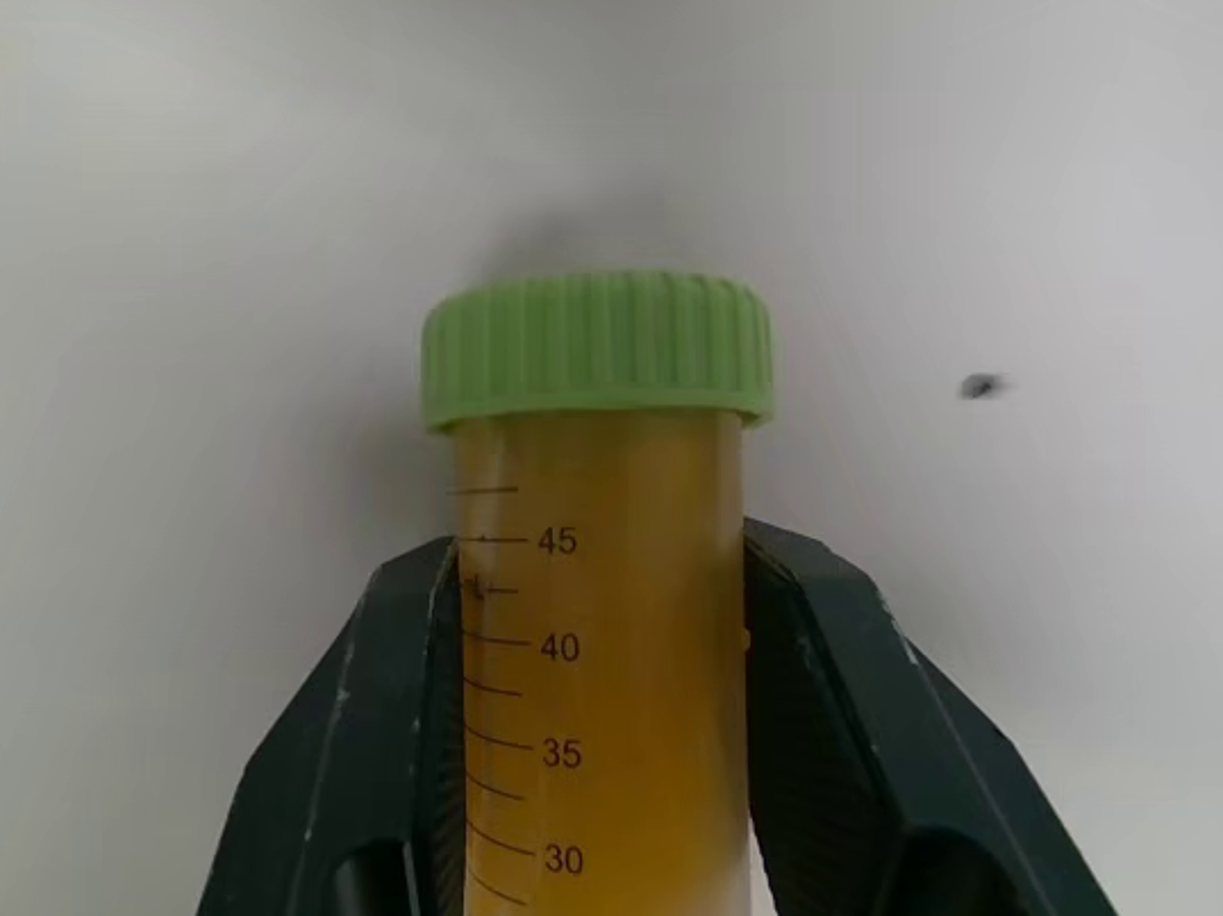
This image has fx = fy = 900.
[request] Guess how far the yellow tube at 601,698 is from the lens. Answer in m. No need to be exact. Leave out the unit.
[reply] 0.08
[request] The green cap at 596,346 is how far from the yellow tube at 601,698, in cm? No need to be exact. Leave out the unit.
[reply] 3
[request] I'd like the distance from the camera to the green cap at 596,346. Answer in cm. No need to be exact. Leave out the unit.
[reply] 8
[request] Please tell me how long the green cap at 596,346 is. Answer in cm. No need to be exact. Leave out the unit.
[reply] 3
